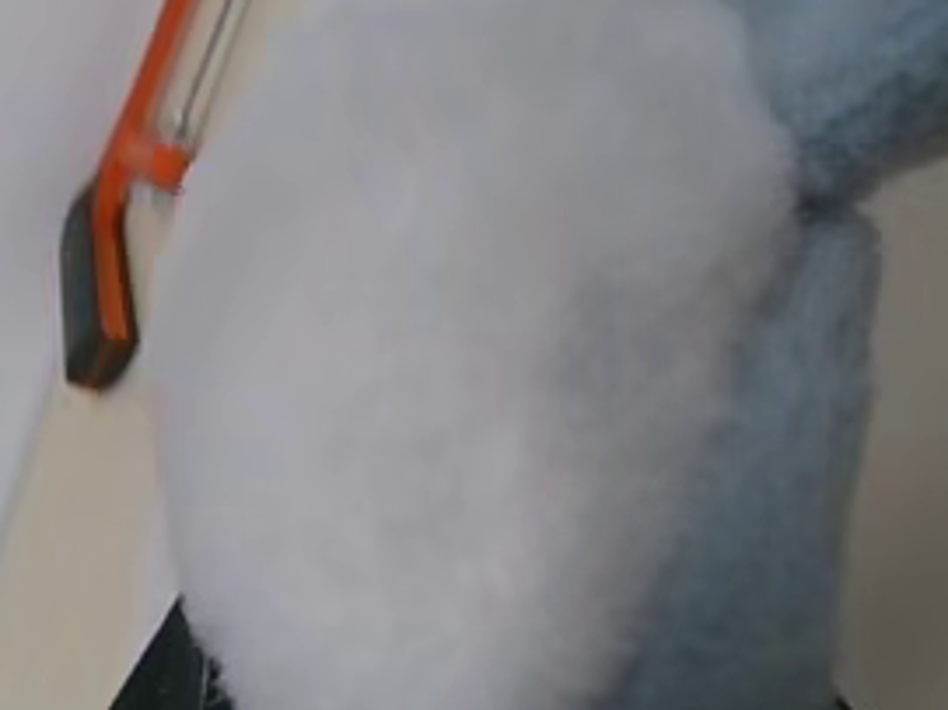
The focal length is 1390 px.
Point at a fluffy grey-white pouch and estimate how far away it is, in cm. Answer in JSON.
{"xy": [536, 494], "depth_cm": 5.9}
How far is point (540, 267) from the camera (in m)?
0.062
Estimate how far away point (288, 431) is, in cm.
6.5
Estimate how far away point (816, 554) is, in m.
0.063
